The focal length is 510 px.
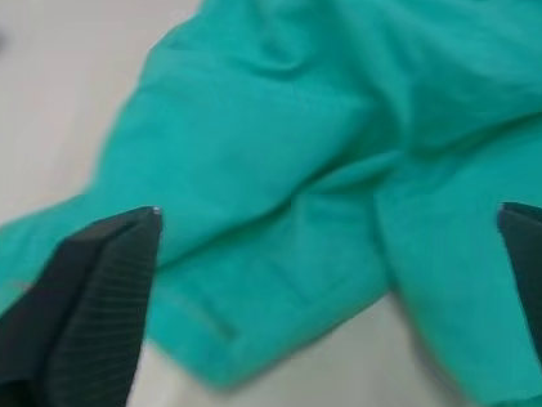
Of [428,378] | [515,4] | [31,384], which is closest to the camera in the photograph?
[31,384]

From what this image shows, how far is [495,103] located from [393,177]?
59 mm

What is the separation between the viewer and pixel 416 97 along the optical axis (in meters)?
0.228

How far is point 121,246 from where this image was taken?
0.083 m

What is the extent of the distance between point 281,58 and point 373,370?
0.141 metres

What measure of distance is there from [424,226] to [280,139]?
7.3cm

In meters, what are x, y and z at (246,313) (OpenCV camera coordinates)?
(-0.010, 0.044, 0.206)

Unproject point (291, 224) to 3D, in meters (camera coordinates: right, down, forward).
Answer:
(0.009, 0.009, 0.228)

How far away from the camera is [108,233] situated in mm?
82

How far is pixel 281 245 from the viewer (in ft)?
0.730

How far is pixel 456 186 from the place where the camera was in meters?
0.229

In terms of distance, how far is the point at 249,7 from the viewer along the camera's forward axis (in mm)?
246

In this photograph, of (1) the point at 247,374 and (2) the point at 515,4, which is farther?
(2) the point at 515,4

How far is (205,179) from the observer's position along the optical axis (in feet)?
0.751

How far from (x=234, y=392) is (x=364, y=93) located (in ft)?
0.455

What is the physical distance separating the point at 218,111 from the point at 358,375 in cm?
12.7

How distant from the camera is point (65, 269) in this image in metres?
0.073

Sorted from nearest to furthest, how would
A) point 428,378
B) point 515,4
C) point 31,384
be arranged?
point 31,384, point 428,378, point 515,4

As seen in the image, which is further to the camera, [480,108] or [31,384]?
[480,108]

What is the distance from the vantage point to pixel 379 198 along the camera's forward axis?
0.227 meters

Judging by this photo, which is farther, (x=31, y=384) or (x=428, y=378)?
(x=428, y=378)

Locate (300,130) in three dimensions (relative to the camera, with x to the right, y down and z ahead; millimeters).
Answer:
(13, -33, 226)
